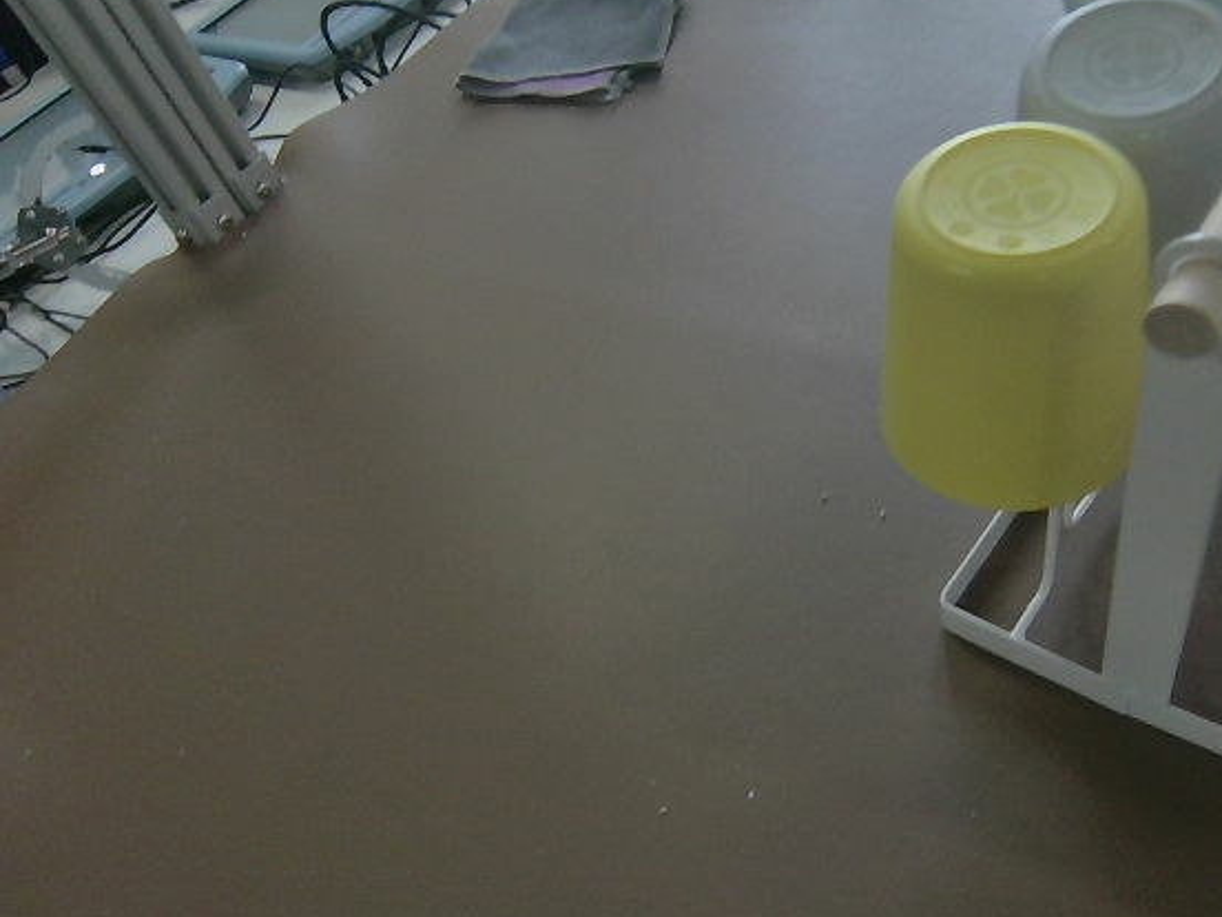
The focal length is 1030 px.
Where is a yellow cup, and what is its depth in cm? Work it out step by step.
Position in the image: (1015, 313)
Edge pixels: (1003, 510), (1030, 123)
Span in pixels = sqrt((1030 - 1003)^2 + (510 - 123)^2) = 388 px
Actual span ≈ 9.1 cm
Depth = focal length * actual span / span in pixels = 1030 * 9.1 / 388 = 24.2 cm
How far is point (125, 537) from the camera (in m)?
0.465
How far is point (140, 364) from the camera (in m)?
0.547
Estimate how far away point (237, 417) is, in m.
0.502
